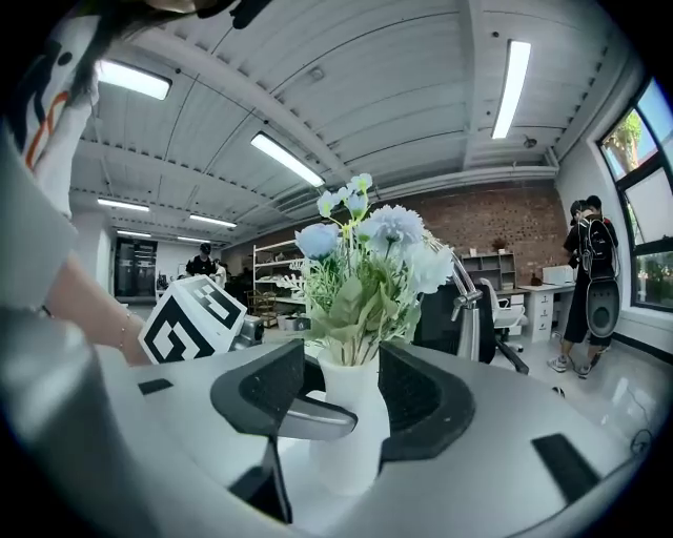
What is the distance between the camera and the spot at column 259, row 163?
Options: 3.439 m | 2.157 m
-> 2.157 m
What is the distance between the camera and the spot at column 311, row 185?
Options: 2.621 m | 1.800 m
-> 2.621 m
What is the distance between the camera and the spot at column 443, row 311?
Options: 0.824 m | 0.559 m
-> 0.824 m
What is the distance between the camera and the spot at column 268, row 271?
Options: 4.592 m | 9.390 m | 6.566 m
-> 4.592 m
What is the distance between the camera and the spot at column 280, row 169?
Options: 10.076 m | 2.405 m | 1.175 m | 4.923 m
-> 2.405 m
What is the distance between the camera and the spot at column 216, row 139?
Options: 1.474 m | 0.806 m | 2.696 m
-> 1.474 m
